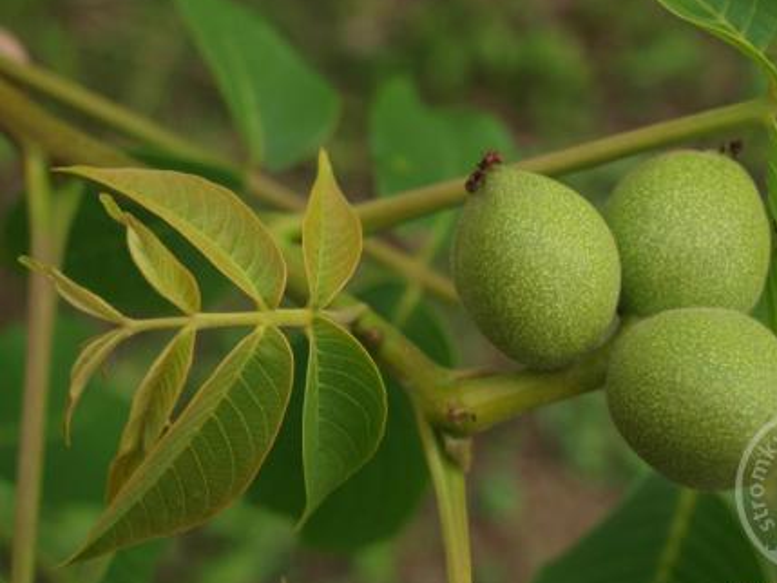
<question>how wide the green walnut fruit @ (535, 267) is? No need to be exact.</question>
<answer>3 centimetres</answer>
